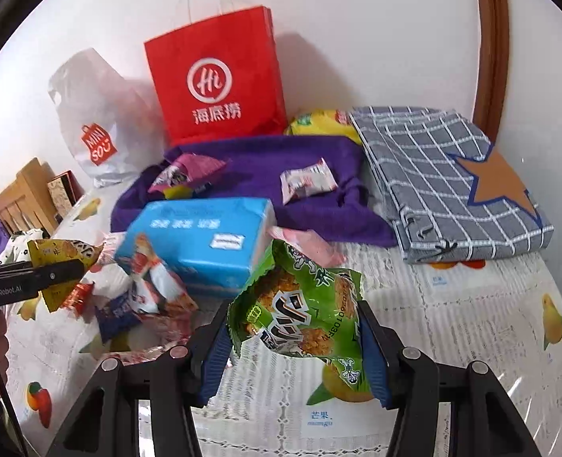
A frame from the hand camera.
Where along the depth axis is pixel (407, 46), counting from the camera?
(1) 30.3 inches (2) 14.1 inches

2

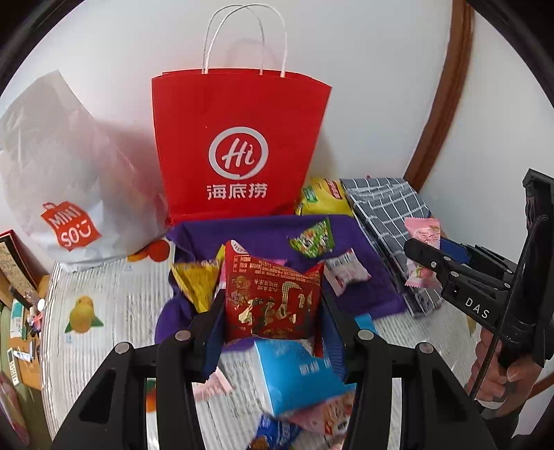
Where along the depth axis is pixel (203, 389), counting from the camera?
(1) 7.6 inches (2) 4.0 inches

1

